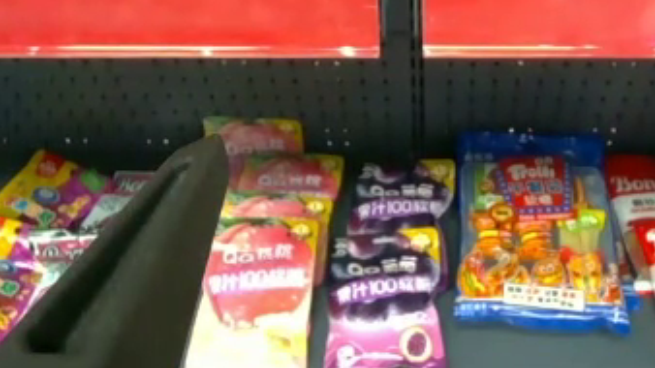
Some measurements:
ok so the spot at pixel (291, 281) and the spot at pixel (72, 92), which one is further away from the camera in this shot
Return JSON.
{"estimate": "spot at pixel (72, 92)"}
What distance is the spot at pixel (119, 105) from the camera at? In centimetres, please. Return JSON.
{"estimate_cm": 77.4}
What is the distance between the spot at pixel (299, 241) and the spot at pixel (119, 105), measured point to point? In centimetres, please. Return JSON.
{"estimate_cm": 29.1}
Can you tell how far the spot at pixel (644, 283) is from the camera? In centimetres, please. Return JSON.
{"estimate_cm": 57.8}
what is distance of the spot at pixel (611, 260) to the camera
In centimetres, please. Return JSON.
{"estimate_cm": 58.5}
Distance, the spot at pixel (291, 281) to the spot at pixel (611, 260)? In centimetres, please. Return JSON.
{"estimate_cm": 31.2}
